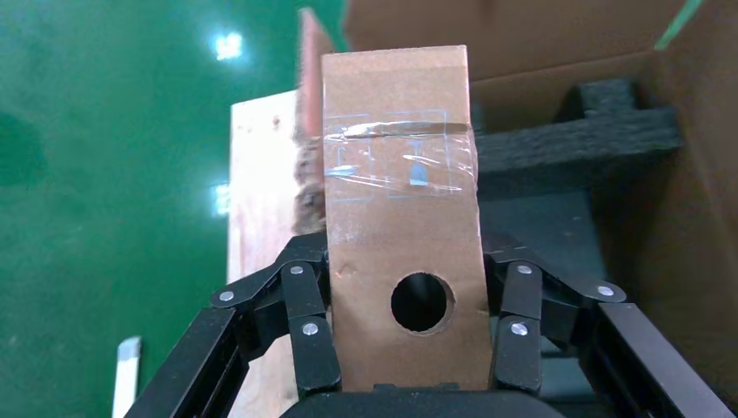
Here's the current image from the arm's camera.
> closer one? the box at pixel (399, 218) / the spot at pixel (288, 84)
The box at pixel (399, 218)
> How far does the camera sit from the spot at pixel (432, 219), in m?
0.13 metres
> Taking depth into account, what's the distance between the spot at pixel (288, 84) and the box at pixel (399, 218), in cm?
33 centimetres
